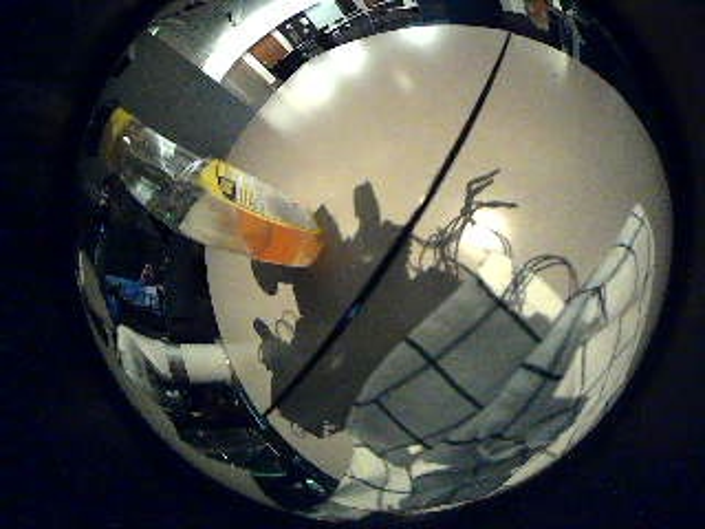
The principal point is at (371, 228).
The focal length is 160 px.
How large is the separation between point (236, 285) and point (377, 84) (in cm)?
37.2

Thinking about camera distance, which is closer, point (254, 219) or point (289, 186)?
point (254, 219)

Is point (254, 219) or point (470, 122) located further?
point (470, 122)

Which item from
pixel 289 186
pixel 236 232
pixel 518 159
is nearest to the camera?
pixel 236 232

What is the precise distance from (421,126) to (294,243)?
148 millimetres

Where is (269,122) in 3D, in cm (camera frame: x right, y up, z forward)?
(-30.6, 29.6, 37.0)

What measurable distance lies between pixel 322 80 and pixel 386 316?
0.488 metres

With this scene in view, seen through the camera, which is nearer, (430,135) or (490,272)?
(490,272)

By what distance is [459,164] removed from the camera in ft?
0.374

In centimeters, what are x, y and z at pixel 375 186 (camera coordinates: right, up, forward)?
(-0.1, 3.3, 13.6)

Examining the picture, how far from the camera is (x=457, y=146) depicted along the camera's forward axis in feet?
0.395

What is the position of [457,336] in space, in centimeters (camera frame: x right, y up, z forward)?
(4.7, -6.4, 7.9)

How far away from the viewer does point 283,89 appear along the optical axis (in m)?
0.517

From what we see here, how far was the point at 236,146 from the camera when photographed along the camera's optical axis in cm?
51.1

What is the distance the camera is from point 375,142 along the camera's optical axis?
15.4 cm

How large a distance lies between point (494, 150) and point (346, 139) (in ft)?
0.490

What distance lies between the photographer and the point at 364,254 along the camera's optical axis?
0.120 m

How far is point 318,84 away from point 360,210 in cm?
39.2

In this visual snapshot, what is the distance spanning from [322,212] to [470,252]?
5.03 inches

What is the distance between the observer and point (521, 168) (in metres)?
0.092

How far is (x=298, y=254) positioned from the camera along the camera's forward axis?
11.8 cm

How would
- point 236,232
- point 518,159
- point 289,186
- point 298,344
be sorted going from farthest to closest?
point 289,186 → point 298,344 → point 518,159 → point 236,232

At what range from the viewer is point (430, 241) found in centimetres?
10.7
